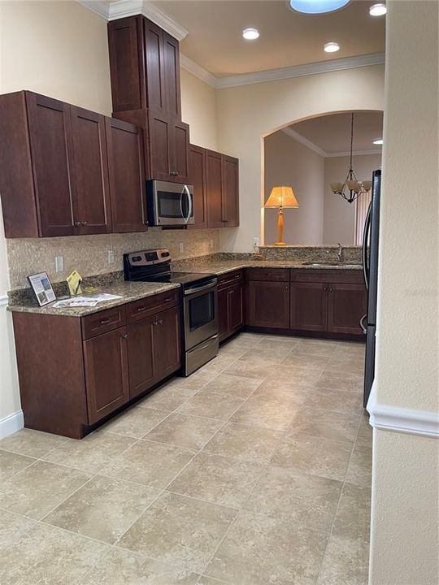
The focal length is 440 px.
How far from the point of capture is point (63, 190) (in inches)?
118

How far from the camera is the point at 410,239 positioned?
3.95 feet

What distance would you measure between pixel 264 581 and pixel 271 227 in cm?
615

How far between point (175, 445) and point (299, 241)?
274 inches

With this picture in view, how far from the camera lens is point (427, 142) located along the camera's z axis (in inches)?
45.4

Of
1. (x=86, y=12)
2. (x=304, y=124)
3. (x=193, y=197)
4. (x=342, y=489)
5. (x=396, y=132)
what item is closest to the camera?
(x=396, y=132)

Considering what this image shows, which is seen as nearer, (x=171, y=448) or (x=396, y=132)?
(x=396, y=132)

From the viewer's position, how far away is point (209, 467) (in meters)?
2.57

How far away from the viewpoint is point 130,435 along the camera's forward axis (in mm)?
2977

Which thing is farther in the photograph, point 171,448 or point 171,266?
point 171,266

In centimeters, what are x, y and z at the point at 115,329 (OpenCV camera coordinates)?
(-74, 26, 307)

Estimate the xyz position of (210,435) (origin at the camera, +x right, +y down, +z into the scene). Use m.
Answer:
(-0.06, 0.96, 2.95)

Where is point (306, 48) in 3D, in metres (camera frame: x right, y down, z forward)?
(0.92, -2.60, 4.64)

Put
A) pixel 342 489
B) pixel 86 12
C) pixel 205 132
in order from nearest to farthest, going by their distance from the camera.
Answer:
pixel 342 489 → pixel 86 12 → pixel 205 132

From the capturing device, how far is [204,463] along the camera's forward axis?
261 cm

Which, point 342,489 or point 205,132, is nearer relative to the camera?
point 342,489

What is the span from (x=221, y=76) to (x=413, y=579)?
18.3 ft

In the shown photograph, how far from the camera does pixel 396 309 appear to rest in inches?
49.1

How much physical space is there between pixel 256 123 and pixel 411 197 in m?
4.83

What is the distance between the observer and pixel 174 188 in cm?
416

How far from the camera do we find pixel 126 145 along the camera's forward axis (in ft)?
11.9

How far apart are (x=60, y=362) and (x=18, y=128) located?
4.95 ft

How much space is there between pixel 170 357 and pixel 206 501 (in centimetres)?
168
